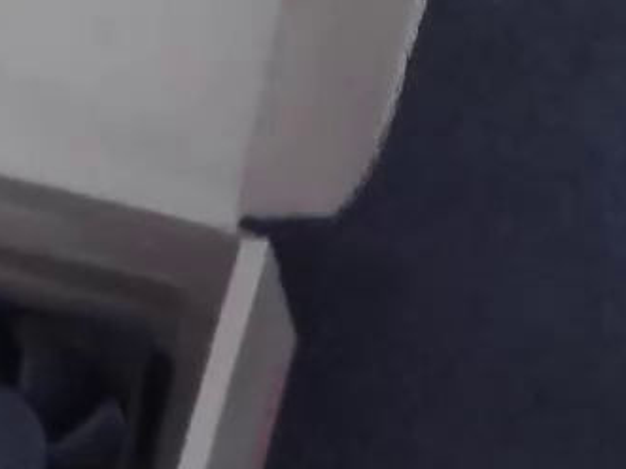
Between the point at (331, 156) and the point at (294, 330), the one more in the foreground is the point at (331, 156).
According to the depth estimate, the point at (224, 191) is 24 cm from the camera.
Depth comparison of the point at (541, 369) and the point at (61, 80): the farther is the point at (541, 369).
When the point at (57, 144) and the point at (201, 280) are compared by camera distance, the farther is the point at (201, 280).
